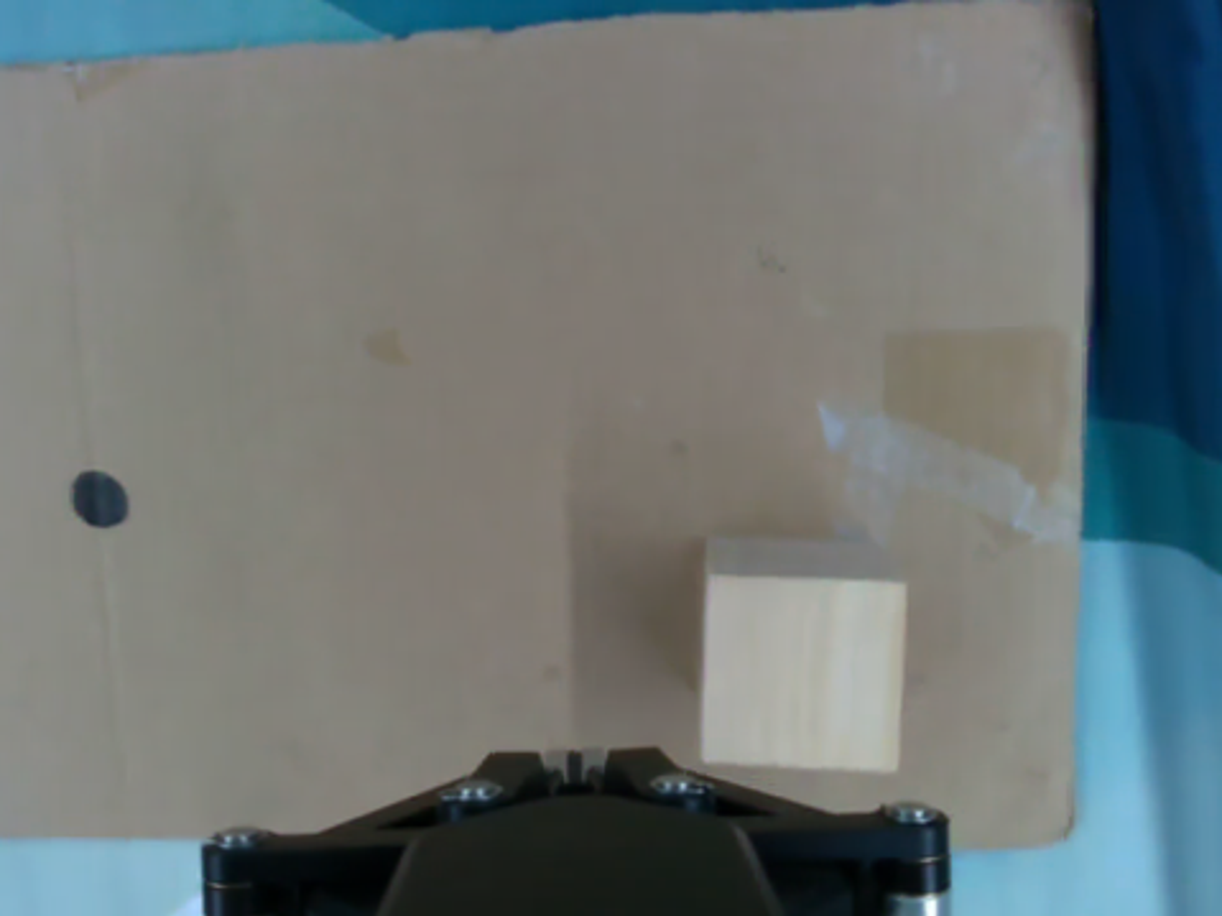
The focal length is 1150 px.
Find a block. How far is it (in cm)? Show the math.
Location: (804, 598)
Edge pixels: (799, 766), (807, 542)
Apparent span = √((807 - 799)² + (766 - 542)²) = 224 px
Actual span ≈ 7.3 cm
Depth = focal length × actual span / apparent span = 1150 × 7.3 / 224 = 37.5 cm
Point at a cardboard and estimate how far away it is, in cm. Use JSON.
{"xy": [485, 310], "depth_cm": 40.7}
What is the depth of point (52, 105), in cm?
41.5
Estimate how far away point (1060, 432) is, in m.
0.393
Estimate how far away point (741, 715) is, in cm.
35.5
